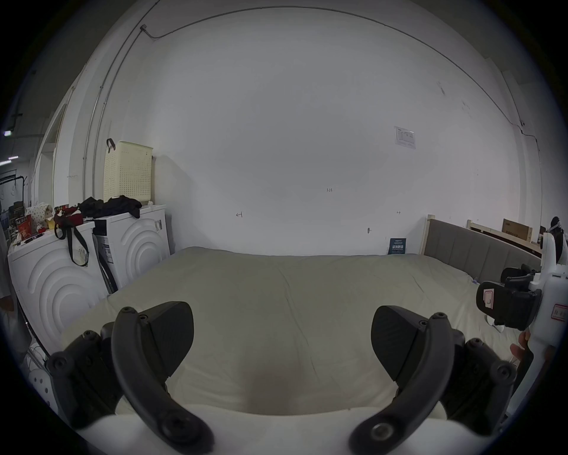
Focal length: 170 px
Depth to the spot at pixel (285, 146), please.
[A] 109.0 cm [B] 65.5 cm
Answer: A
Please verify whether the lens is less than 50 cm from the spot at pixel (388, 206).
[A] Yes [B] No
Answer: B
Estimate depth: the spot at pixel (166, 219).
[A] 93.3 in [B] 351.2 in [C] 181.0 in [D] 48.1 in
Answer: D
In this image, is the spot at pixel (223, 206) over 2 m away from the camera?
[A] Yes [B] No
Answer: B
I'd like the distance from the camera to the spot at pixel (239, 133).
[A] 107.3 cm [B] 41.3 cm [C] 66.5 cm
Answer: A
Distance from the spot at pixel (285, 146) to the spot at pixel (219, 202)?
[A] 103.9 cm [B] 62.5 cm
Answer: B
